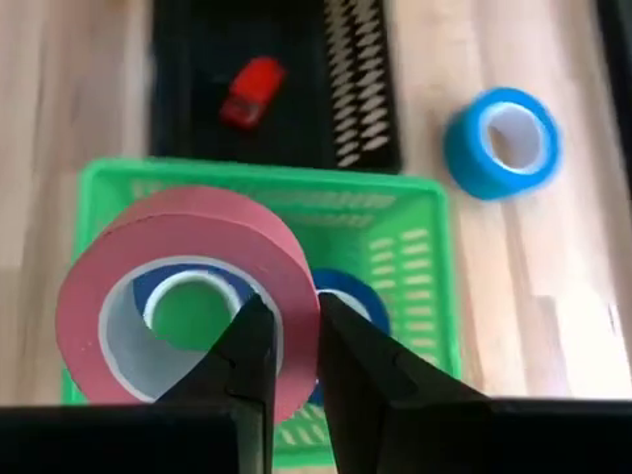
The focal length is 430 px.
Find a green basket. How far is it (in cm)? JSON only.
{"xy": [365, 219], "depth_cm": 21.5}
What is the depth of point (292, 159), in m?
0.235
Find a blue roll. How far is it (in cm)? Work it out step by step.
Location: (506, 112)
Edge pixels: (447, 161), (555, 123)
Size in the image = √((555 - 447)² + (161 - 123)²) = 114 px
Physical size ≈ 6.5 cm
Distance = focal length · physical size / size in the image = 430 · 6.5 / 114 = 24.5 cm
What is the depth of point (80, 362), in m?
0.098
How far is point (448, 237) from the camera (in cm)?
18.1
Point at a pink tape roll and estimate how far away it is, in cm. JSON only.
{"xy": [199, 224], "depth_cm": 9.0}
